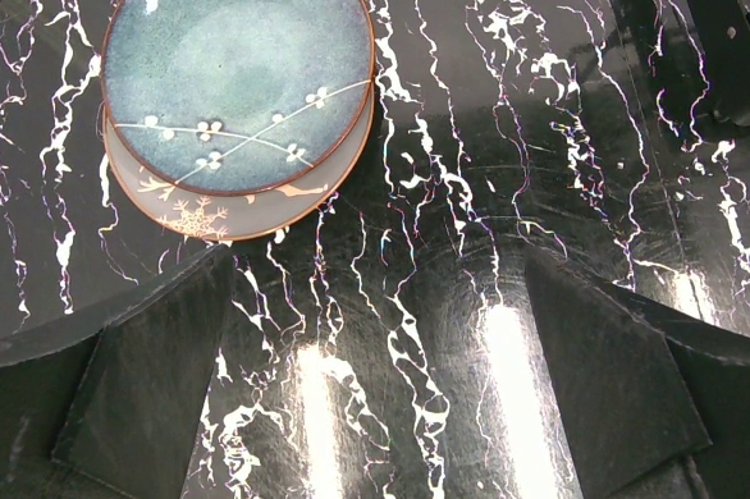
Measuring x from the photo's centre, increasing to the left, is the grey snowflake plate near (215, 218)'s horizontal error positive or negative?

Positive

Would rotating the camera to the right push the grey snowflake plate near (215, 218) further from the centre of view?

Yes

